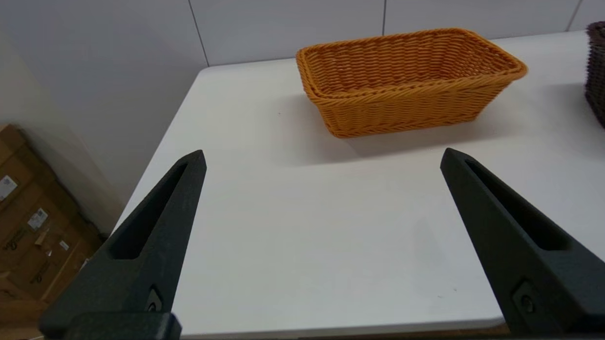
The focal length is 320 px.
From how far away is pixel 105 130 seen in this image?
826 millimetres

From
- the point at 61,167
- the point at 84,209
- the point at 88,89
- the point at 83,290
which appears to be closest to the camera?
the point at 83,290

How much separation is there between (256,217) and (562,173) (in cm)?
37.9

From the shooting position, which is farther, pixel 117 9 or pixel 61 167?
pixel 61 167

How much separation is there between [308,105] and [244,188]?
0.693ft

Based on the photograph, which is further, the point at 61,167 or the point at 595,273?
the point at 61,167

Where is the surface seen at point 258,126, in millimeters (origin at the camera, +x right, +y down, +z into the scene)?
(-72, -71, 517)

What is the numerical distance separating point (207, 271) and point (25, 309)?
99.7cm

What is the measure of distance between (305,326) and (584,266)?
0.25 m

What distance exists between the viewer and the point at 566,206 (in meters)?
0.34

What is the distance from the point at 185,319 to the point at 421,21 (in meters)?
0.69

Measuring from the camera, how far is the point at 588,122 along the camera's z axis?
0.45 m

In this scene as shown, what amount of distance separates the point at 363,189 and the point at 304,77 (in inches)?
7.02

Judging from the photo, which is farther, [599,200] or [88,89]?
[88,89]

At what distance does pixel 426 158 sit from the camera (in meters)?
0.42

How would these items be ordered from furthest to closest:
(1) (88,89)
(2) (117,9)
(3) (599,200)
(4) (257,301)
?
(1) (88,89) > (2) (117,9) > (3) (599,200) > (4) (257,301)

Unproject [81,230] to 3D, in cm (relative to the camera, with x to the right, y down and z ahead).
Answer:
(-76.0, 20.7, 108.0)

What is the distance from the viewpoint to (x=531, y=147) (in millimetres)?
421

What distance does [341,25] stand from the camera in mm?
657

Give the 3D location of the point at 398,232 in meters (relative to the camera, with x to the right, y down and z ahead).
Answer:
(0.105, 0.069, 0.340)

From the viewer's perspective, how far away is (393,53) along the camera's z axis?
54.0 centimetres

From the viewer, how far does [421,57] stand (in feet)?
1.79

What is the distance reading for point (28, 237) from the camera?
0.88 metres
